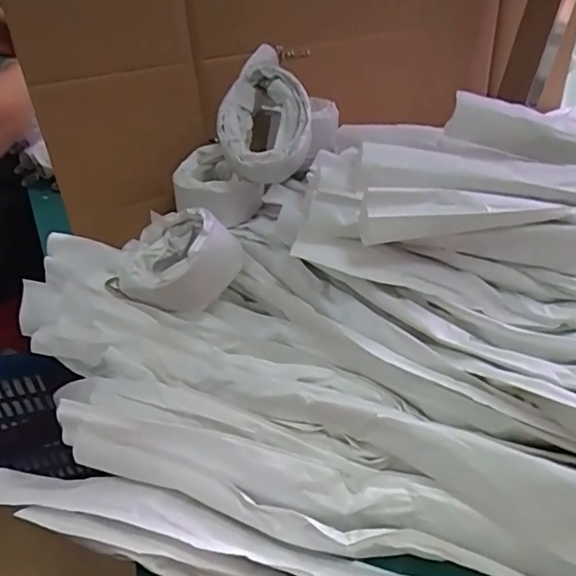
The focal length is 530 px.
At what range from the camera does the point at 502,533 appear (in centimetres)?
35.9

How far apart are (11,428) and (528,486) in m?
1.013

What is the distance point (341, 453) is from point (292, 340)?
106mm

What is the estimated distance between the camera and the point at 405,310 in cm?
42.5

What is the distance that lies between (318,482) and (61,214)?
24.97 inches

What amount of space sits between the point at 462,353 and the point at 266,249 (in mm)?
207

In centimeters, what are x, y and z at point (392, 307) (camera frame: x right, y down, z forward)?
(8.4, 1.6, 42.7)

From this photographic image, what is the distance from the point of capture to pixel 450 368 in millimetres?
389

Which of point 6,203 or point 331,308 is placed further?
point 6,203

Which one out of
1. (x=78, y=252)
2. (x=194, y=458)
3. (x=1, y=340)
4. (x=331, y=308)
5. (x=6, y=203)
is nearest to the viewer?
(x=194, y=458)

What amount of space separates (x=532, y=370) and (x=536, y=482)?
7.4 cm

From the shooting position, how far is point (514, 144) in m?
0.460

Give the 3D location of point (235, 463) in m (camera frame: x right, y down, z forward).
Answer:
(-0.039, 0.130, 0.393)

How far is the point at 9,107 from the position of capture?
590 millimetres

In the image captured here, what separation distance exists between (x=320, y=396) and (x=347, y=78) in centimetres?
39.8

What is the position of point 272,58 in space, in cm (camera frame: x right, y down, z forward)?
(-1.5, -21.8, 50.7)

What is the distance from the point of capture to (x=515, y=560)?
35.7 centimetres

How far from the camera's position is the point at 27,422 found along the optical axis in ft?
3.465

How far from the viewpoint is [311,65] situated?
1.869ft

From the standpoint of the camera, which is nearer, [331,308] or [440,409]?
[440,409]

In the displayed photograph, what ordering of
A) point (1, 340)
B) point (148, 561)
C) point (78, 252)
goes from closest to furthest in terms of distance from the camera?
point (148, 561) → point (78, 252) → point (1, 340)

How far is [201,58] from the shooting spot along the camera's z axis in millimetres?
581

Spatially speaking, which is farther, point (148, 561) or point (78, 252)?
point (78, 252)
